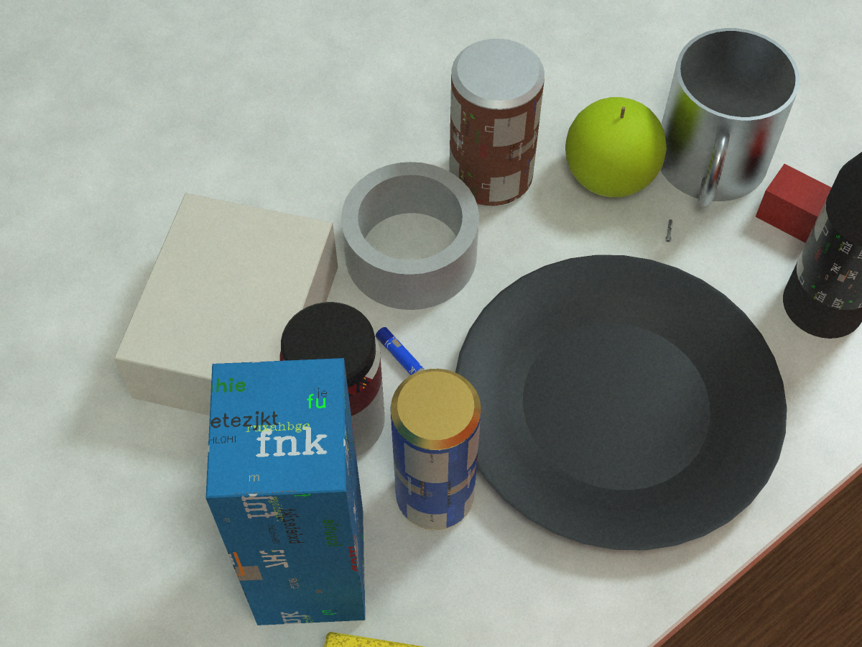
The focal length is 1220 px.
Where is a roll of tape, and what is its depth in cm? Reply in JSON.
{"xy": [407, 198], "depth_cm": 93.0}
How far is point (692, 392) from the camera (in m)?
0.862
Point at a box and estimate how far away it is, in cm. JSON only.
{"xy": [221, 297], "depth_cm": 83.8}
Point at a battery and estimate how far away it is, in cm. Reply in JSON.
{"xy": [399, 351], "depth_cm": 87.2}
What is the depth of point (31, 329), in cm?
89.3
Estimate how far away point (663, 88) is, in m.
1.012
